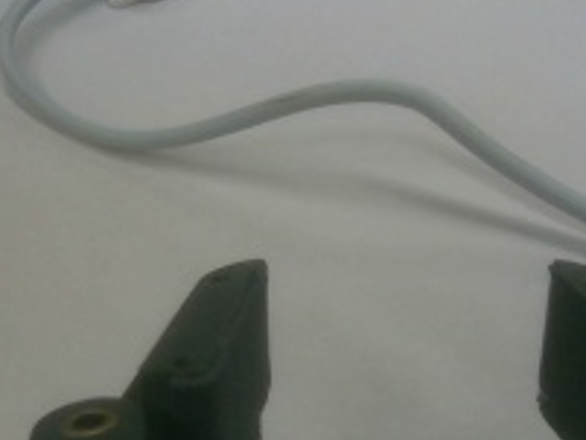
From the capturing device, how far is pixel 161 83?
11.07 inches

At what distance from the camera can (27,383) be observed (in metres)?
0.176

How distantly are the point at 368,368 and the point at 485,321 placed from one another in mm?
37

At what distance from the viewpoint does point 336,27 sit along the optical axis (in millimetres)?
305

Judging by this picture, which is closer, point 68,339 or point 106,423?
point 106,423

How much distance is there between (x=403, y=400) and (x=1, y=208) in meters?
0.155

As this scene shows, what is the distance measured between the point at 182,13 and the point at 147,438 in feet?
0.946

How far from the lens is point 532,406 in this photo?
0.155 metres

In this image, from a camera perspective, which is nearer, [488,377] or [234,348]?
[234,348]

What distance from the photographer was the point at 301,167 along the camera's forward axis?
232mm

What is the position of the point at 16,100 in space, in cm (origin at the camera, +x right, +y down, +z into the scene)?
(-11.5, -4.9, 28.0)

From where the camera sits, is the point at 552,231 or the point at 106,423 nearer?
the point at 106,423

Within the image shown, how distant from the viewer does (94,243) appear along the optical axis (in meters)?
0.213

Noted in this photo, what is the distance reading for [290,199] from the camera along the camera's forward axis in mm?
220

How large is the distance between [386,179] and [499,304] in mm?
64

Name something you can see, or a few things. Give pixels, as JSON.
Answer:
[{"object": "cord", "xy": [552, 185]}]

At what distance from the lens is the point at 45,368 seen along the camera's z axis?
0.179 m

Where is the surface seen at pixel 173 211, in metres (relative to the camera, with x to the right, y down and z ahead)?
(-0.040, -0.003, 0.221)
